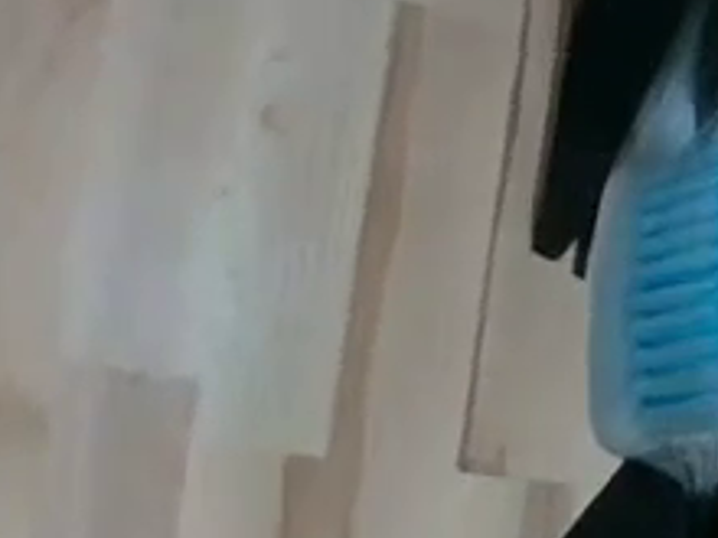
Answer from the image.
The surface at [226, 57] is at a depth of 14.4 in.
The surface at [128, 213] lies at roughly 14.3 in from the camera.
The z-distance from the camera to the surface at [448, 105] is 14.5 in.
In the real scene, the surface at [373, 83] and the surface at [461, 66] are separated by 1.2 in, point to point.
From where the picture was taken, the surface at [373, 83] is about 14.4 in away.
